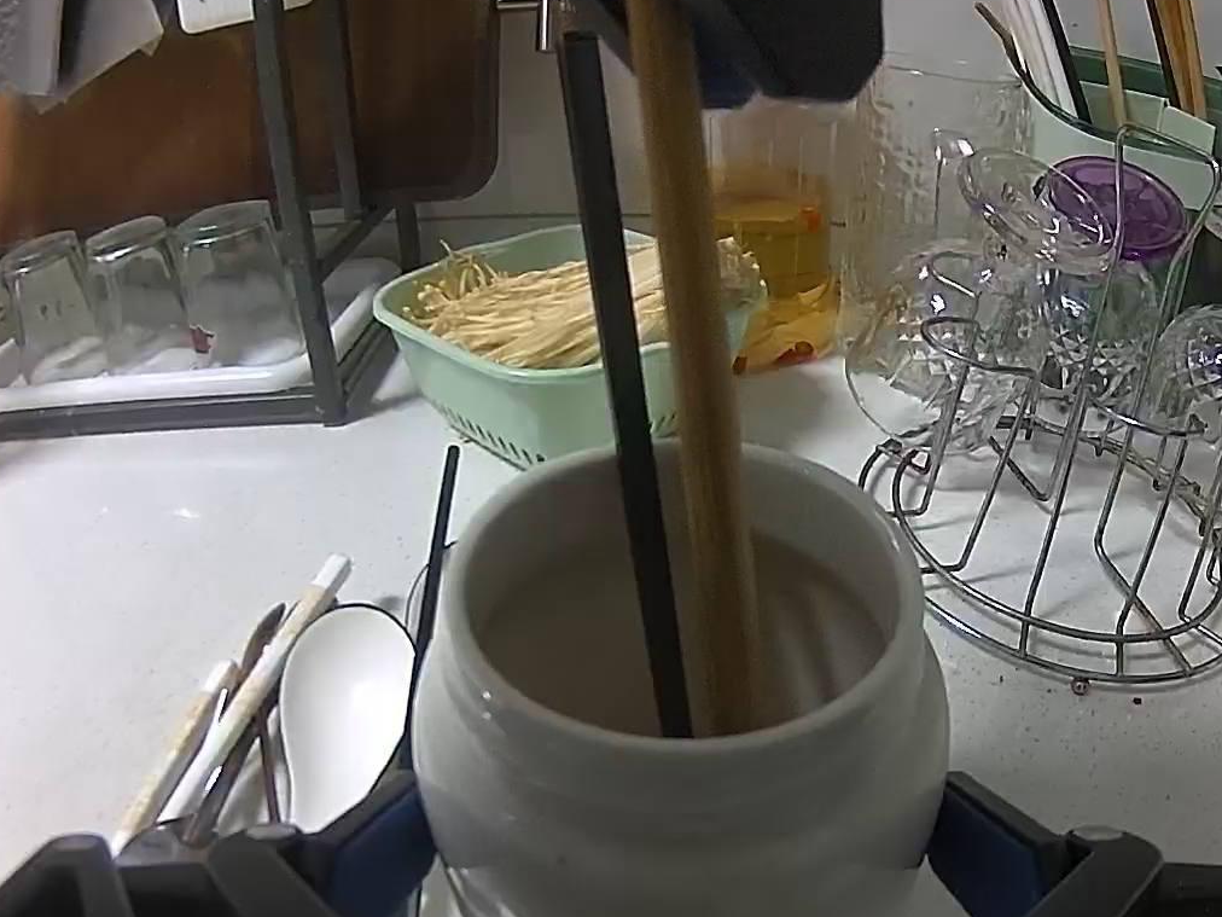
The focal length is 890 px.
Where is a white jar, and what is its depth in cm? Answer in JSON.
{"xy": [633, 882], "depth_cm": 9.4}
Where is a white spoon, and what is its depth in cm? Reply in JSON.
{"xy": [344, 685], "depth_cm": 25.3}
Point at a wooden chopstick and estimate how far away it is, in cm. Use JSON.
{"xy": [659, 25], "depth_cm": 6.9}
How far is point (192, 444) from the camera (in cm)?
38.9
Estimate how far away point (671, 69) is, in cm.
7.1
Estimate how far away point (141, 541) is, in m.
0.329
